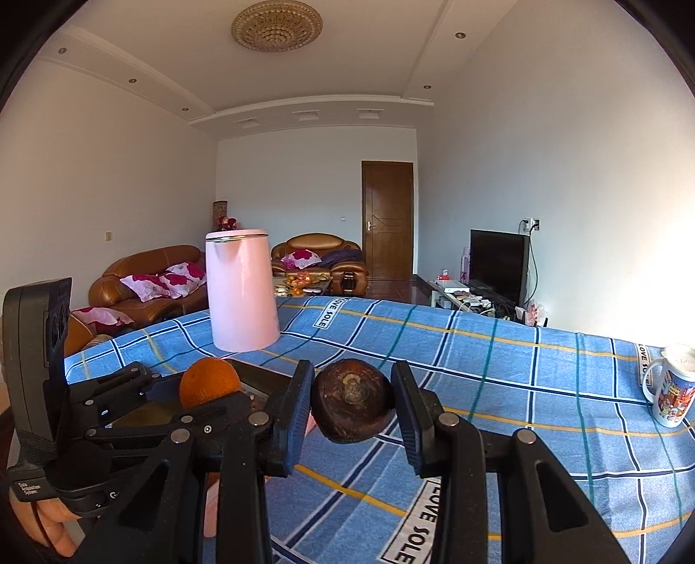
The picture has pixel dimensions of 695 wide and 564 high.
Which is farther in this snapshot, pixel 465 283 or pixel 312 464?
pixel 465 283

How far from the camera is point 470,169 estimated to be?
222.1 centimetres

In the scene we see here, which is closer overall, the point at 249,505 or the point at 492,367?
the point at 249,505

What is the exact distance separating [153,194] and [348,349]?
11.685ft

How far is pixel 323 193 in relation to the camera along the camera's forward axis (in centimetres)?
414.8

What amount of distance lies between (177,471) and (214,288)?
0.433 m

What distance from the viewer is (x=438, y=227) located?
3337 millimetres

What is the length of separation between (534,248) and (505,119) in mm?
1039

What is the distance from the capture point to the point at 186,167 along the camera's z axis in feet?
10.207

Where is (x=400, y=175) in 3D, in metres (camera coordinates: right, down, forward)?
(0.843, -2.109, 4.147)

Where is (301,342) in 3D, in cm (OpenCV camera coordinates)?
(-9.2, 8.0, 48.8)

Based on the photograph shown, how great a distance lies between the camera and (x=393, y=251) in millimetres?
4492

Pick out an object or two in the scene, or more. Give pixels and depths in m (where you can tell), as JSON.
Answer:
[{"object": "printed mug", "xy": [670, 390]}, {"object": "dark brown round fruit", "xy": [351, 405], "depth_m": 0.104}]

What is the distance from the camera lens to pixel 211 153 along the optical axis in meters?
3.686

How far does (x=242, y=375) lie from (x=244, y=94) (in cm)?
385.6

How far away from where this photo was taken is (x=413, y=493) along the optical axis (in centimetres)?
18.0

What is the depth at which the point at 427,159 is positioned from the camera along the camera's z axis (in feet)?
11.618

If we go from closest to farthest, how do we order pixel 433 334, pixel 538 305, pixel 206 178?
pixel 433 334 → pixel 538 305 → pixel 206 178
